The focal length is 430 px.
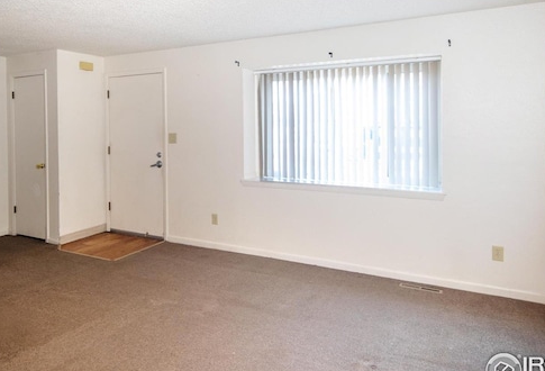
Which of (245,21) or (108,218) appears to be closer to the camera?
(245,21)

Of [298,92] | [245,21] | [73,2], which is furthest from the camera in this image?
[298,92]

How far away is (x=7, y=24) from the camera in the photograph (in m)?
3.74

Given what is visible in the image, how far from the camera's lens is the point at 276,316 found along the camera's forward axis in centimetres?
307

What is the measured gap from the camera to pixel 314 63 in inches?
162

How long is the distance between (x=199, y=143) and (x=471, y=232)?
2.94 m

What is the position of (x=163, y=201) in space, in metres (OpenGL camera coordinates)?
(-1.33, -0.20, -5.16)

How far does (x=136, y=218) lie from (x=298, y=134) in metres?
2.43

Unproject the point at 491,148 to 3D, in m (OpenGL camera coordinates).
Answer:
(1.73, 0.29, -3.41)

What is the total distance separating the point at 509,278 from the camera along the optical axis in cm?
340

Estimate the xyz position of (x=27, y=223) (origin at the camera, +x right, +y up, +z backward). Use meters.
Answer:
(-3.15, -0.49, -5.39)

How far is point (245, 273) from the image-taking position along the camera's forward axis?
4.00m

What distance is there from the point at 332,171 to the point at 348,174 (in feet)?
0.60

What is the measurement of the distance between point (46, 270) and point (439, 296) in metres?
3.62

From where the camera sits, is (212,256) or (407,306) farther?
(212,256)

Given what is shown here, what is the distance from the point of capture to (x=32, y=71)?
5149 mm

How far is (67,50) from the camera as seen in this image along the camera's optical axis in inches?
195

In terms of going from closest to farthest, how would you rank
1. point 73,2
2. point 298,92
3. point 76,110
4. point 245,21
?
point 73,2, point 245,21, point 298,92, point 76,110

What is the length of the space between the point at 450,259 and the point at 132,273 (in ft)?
9.42

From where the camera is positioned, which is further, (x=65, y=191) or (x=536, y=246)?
(x=65, y=191)

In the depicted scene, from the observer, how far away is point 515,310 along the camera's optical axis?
3153 mm

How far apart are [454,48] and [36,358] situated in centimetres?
372

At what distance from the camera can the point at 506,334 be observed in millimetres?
2781
